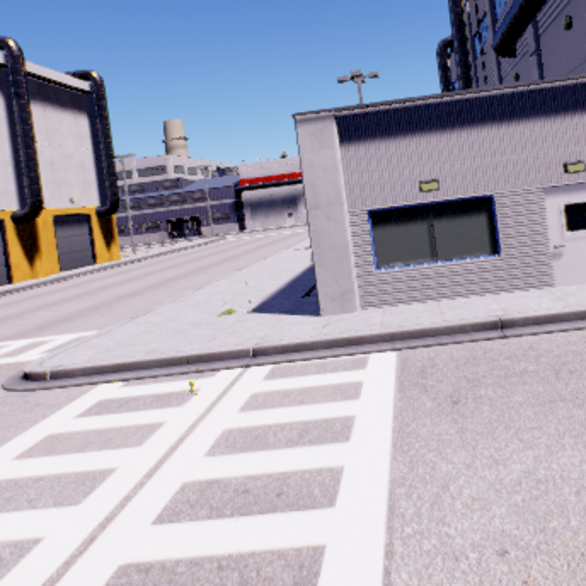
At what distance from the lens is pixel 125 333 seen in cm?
1556

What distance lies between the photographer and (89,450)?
28.0 feet

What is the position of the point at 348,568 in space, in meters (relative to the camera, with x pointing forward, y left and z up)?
(4.86, -0.51, -2.19)

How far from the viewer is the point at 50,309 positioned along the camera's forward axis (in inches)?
1005

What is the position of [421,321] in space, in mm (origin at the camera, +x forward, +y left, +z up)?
(11413, -2766, -538)

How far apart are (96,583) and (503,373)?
5.81 metres

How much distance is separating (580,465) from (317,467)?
2.84m

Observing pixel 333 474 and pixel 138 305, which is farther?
pixel 138 305

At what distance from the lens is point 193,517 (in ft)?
20.3

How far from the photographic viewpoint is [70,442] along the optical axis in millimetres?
9008

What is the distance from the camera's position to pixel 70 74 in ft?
158

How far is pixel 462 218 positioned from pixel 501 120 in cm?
256

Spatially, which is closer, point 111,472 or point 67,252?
point 111,472

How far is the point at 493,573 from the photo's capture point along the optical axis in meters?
4.39

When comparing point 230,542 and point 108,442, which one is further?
point 108,442

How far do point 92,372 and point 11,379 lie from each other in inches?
85.8

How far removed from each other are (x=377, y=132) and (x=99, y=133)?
4177cm

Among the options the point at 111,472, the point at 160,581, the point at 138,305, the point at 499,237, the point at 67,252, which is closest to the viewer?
the point at 160,581

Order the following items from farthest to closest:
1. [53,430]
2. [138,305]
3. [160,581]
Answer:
[138,305], [53,430], [160,581]

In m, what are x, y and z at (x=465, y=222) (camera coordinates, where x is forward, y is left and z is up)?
(12.72, -4.26, 1.74)

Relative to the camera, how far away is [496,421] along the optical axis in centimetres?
684

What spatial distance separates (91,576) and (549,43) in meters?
19.3

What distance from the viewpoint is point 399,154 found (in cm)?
1264
